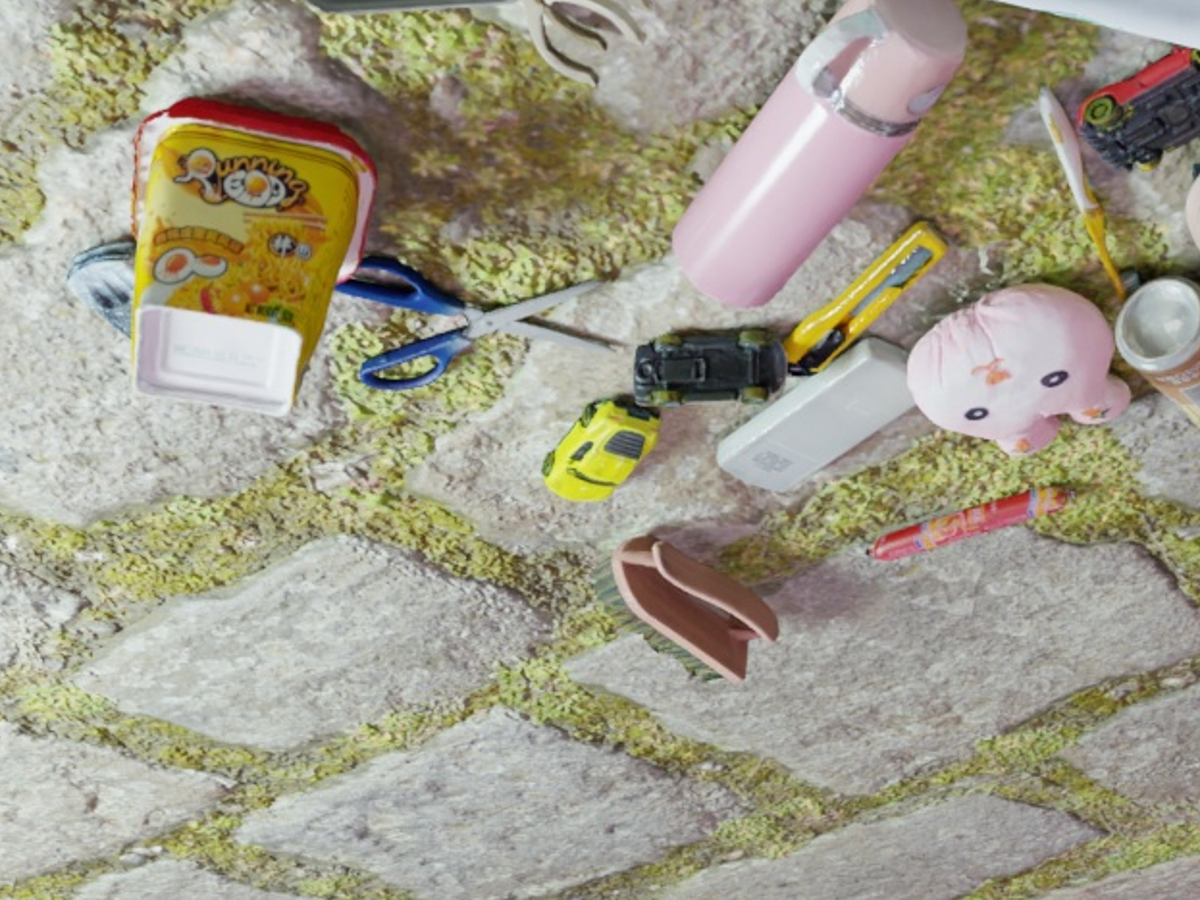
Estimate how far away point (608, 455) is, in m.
1.086
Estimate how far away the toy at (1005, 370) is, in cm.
103.9
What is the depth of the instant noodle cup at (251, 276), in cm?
87.4
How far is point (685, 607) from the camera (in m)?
1.183
